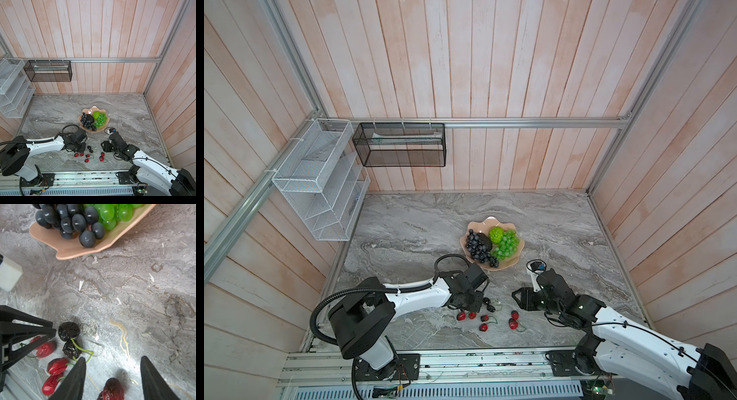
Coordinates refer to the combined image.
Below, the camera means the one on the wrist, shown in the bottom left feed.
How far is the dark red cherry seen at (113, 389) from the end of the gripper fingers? 5.9 cm
